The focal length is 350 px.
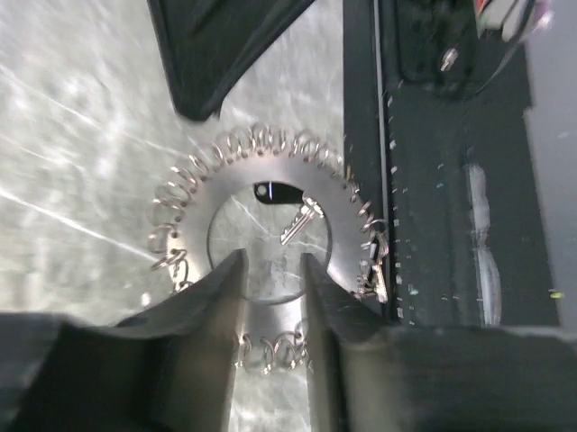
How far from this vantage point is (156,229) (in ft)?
0.80

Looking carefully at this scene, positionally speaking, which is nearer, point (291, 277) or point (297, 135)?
point (291, 277)

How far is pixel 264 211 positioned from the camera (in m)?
0.25

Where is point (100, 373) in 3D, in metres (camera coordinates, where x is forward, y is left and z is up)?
(0.046, 0.025, -0.020)

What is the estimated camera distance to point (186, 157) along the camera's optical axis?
25.9cm

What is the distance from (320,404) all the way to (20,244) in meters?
0.24

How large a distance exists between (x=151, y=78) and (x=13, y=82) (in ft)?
0.33

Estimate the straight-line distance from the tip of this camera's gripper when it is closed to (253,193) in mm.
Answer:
115

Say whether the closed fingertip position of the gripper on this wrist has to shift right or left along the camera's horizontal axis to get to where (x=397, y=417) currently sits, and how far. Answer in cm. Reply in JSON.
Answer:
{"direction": "right", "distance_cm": 1.8}

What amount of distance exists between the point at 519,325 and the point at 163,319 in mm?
257

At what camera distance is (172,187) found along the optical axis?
0.25 metres

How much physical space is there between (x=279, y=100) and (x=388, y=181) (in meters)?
0.10

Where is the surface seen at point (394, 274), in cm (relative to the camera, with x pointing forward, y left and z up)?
(25.0, -7.6, -4.0)

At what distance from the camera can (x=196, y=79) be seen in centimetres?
13.6

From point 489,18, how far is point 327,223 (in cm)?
24.0

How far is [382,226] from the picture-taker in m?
0.26

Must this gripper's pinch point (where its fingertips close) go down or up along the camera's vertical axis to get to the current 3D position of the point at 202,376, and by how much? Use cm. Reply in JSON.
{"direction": "down", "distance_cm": 2.1}

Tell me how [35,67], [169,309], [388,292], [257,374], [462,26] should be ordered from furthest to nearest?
1. [462,26]
2. [35,67]
3. [388,292]
4. [257,374]
5. [169,309]

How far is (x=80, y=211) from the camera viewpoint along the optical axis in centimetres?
24.4

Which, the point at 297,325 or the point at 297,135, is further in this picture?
the point at 297,135

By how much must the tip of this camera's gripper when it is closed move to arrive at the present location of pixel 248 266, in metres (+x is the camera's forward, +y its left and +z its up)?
(0.094, 0.021, -0.016)

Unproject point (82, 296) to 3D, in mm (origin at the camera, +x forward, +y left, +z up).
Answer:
(231, 135, -52)

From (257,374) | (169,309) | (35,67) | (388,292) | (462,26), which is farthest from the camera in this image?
(462,26)

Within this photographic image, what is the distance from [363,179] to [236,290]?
16.1 cm

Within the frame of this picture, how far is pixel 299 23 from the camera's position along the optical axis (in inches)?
11.63

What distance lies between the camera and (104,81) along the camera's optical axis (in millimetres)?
269
